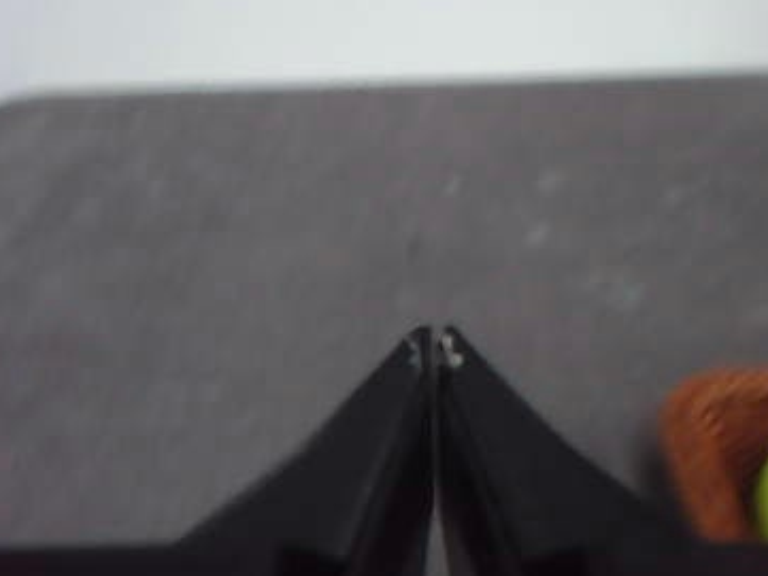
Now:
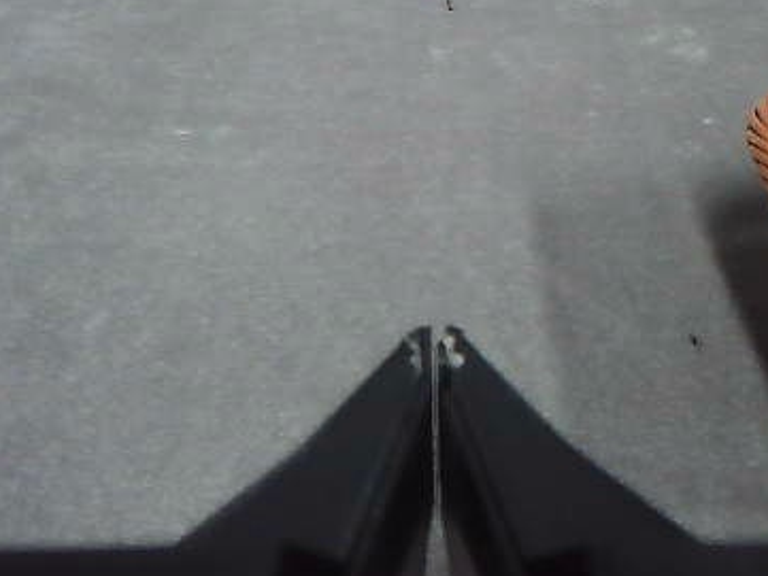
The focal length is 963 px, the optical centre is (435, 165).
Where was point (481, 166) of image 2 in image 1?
hidden
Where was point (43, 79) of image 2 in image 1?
[53, 338]
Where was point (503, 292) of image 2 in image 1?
hidden
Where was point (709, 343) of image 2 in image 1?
out of view
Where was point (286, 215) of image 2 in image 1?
hidden
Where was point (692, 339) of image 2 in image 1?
out of view
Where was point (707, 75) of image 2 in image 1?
[638, 321]
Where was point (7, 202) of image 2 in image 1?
[27, 472]
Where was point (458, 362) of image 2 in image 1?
on the gripper
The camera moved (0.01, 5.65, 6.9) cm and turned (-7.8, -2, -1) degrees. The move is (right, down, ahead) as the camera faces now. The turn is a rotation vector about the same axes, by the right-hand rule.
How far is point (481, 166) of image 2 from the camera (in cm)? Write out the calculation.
Match in image 1: hidden, so can't triangulate
Depth ≈ 38.1 cm
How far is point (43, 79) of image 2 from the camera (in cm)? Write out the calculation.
Match in image 1: (53, 338)
Lens distortion: small
Corrected for the turn = (53, 338) rotated by (7.8, 2, 1) degrees = (95, 198)
Parallax in y = 198 - 79 = 119 px
Pixels from centre = 198 - 165 = 33 px
Depth = (focal length · move down - pixels from centre · move ahead) / parallax = (963 · 5.65 - 33 · 6.9) / 119 = (5440.95 - 227.7) / 119 = 5213.25 / 119 = 43.8 cm
